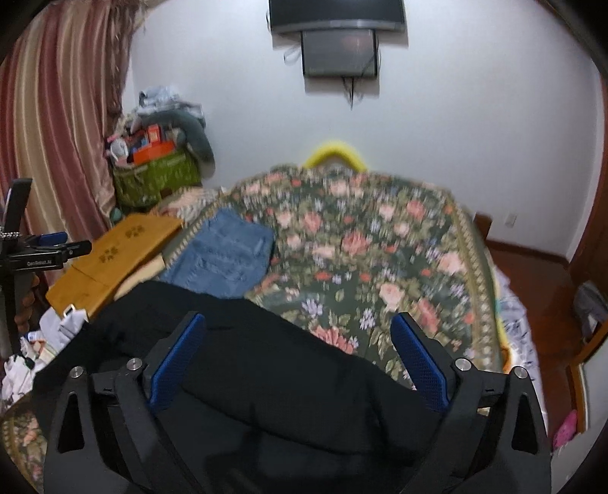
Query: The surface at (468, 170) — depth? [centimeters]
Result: 107.4cm
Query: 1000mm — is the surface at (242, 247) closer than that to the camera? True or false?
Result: True
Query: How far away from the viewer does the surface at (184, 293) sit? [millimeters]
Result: 359mm
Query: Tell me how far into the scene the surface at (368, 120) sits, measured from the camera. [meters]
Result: 1.124m
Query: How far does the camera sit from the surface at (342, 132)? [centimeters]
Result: 121.2cm
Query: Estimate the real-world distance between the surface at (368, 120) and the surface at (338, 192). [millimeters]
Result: 809mm
